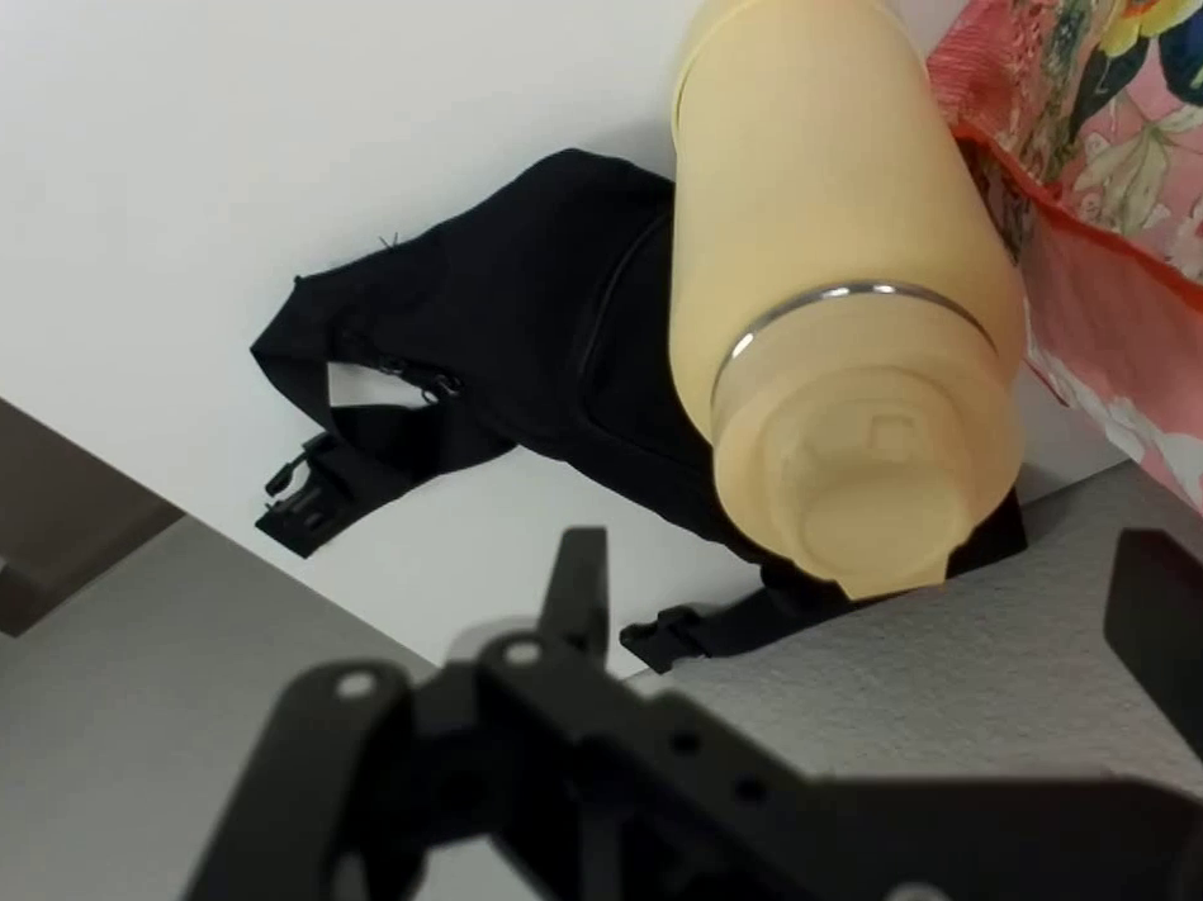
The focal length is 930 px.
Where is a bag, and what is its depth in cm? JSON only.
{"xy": [507, 308], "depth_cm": 39.4}
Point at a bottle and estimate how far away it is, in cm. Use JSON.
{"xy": [846, 318], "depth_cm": 19.7}
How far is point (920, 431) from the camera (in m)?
0.18
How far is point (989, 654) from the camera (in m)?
0.52
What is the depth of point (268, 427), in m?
0.51
